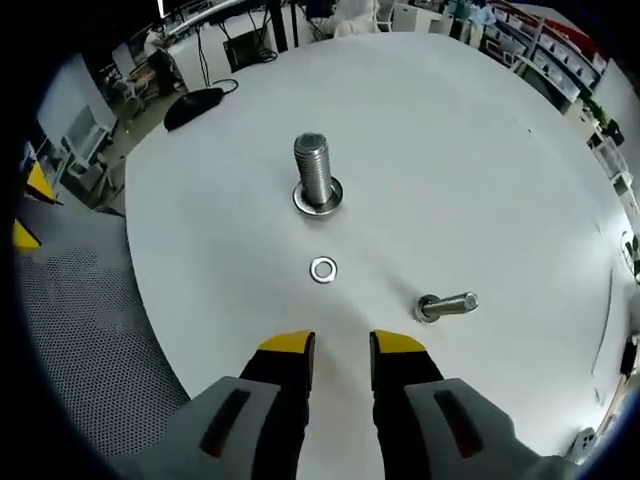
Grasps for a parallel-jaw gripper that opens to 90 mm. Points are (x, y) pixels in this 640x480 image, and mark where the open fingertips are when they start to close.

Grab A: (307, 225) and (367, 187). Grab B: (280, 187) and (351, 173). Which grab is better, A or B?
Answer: B

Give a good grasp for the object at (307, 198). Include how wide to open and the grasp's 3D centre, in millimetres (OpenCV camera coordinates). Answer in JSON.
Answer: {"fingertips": [[283, 181], [348, 177]], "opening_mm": 42, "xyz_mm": [-11, -40, 133]}

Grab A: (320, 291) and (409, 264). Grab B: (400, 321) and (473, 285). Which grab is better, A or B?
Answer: B

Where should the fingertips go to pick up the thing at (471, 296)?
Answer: [[436, 352], [445, 263]]

